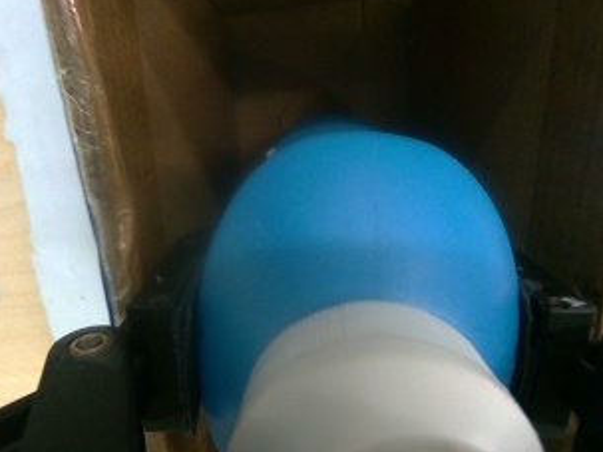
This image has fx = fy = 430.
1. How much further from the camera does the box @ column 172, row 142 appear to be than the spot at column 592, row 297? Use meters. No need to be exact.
0.04 m
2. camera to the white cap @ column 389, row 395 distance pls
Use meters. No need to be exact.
0.05 m
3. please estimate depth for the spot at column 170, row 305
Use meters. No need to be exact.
0.07 m
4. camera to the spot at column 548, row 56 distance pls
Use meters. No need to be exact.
0.10 m
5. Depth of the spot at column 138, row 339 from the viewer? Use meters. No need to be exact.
0.07 m
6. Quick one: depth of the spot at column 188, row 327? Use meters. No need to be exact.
0.07 m
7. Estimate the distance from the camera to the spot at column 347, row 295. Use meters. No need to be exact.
0.07 m
